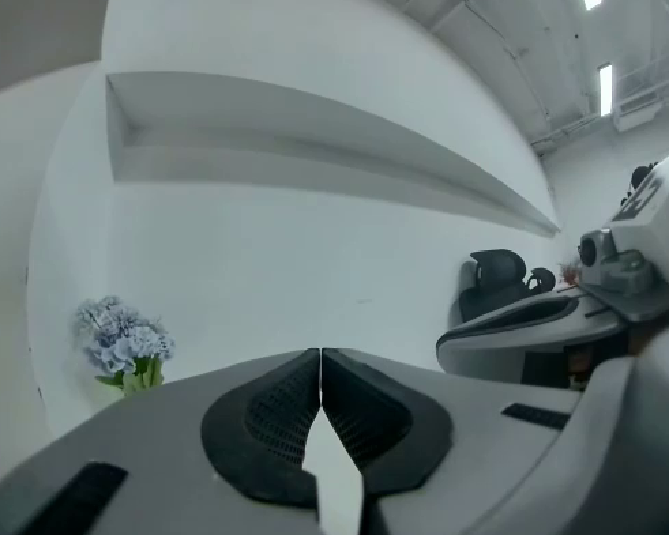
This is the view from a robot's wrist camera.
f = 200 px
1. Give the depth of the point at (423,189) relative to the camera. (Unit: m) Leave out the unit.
0.72
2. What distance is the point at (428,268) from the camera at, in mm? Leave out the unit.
679
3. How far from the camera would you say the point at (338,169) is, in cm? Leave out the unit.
54
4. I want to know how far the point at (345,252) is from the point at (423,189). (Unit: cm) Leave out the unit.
45
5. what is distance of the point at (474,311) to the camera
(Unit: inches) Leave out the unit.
27
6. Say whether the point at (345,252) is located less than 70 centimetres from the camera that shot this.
Yes.
